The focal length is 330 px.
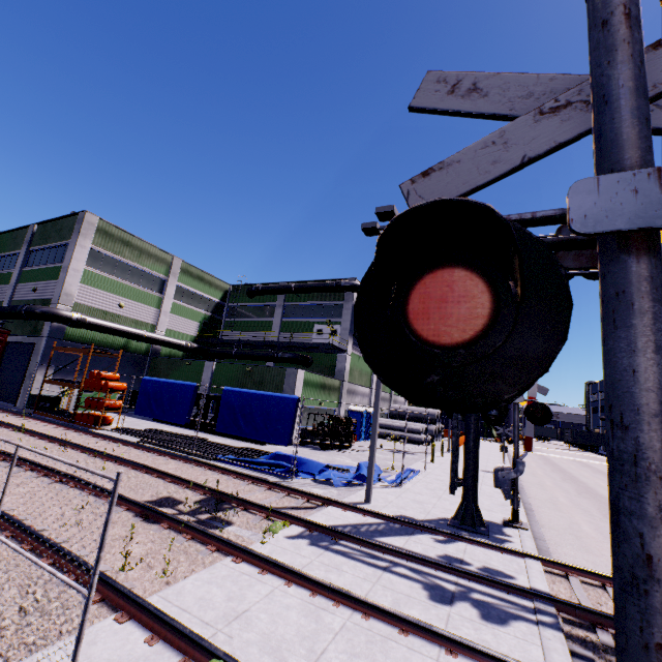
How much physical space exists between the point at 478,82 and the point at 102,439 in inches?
725

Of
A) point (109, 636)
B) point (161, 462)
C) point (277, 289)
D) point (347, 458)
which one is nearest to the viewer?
point (109, 636)

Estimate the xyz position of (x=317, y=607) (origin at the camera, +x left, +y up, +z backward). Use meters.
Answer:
(0.21, -4.14, -4.95)

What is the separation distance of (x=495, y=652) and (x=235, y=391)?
12.3 meters

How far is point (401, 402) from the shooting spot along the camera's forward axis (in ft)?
162

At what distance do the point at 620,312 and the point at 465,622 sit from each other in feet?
19.9

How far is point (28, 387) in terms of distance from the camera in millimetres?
22891

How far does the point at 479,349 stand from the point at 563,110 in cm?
133

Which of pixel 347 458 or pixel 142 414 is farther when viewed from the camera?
pixel 347 458

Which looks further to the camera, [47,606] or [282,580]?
[282,580]

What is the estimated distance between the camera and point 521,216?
4.30 feet

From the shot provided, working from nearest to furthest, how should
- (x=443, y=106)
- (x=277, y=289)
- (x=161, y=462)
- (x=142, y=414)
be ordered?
(x=443, y=106), (x=161, y=462), (x=142, y=414), (x=277, y=289)

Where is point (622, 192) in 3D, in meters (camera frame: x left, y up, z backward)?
(-1.02, 0.48, -1.16)

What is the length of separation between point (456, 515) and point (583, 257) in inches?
410

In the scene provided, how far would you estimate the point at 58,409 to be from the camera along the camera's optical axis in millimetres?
22500

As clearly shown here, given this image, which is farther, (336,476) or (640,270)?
(336,476)

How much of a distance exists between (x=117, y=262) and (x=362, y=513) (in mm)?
28673

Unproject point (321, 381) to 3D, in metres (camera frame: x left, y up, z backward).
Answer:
(0.79, -4.05, -26.73)

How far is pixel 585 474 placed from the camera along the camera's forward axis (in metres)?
27.7

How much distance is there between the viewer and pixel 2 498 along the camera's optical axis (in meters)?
4.12

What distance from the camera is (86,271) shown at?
2577 cm

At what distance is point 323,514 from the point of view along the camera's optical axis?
9.02 metres

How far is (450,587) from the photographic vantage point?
19.8 ft
